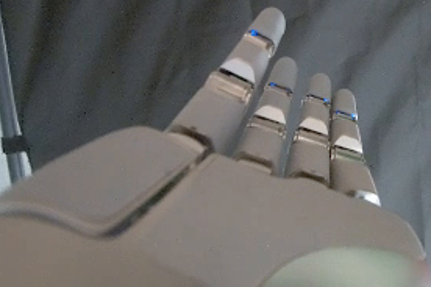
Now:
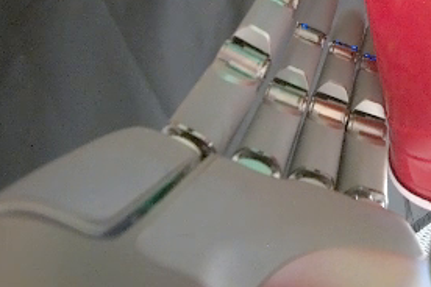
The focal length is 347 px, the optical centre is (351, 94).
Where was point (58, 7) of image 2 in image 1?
[223, 41]
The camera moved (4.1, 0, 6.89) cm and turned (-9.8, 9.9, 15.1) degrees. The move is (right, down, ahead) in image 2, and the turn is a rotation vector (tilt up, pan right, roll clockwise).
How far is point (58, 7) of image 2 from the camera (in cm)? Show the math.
Same point in image 1: (223, 41)
Lens distortion: small, but non-square pixels can throw off triangulation
Estimated depth ≈ 43.8 cm
